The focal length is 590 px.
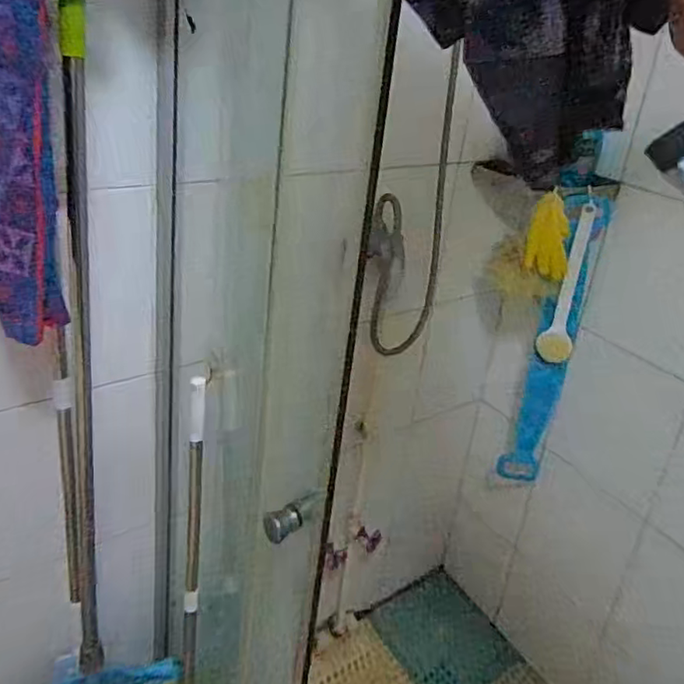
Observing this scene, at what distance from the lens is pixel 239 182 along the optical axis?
0.894 m

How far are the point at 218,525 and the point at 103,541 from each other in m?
0.343

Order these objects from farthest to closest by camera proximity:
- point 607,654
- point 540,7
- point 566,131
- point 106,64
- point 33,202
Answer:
point 607,654
point 106,64
point 33,202
point 566,131
point 540,7

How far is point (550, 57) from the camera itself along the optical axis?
286mm

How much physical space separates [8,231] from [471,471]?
139.2cm

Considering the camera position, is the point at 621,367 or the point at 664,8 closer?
the point at 664,8

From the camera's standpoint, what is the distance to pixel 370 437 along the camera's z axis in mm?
1469

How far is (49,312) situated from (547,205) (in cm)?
88.7

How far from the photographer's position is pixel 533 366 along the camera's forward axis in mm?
1352

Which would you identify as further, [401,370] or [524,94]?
[401,370]

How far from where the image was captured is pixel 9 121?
1.782ft

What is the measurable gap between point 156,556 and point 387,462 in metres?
0.577

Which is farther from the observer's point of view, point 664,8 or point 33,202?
point 33,202

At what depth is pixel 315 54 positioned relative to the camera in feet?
2.717

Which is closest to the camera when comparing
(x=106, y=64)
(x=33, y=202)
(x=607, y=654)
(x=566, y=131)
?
(x=566, y=131)

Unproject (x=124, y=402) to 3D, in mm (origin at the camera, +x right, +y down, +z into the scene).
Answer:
(-405, 95, 1115)

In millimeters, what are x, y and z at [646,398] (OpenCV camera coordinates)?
(629, 93, 1312)

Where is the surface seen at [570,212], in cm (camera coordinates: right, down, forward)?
(45.3, -27.3, 117.2)

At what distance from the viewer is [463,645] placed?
5.596ft

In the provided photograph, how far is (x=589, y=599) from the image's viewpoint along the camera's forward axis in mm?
1574

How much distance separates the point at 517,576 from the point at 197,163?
1363 millimetres

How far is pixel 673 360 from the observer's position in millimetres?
1211

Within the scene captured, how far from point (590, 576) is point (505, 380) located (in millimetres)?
475
